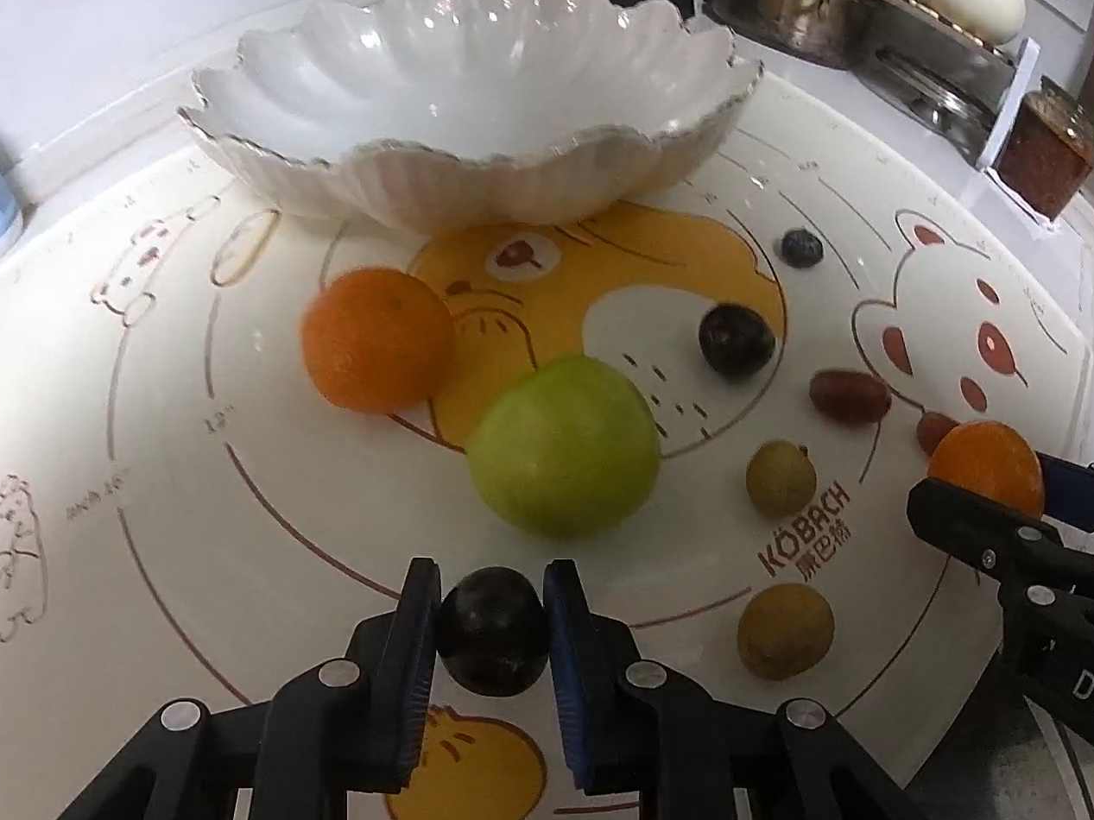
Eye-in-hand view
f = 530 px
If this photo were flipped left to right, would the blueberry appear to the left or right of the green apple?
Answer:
left
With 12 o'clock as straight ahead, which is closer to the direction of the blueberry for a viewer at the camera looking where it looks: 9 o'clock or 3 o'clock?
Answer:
3 o'clock
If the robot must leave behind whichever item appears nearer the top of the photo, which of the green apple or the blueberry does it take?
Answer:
the green apple
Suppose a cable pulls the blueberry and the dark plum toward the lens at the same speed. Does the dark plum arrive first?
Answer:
yes
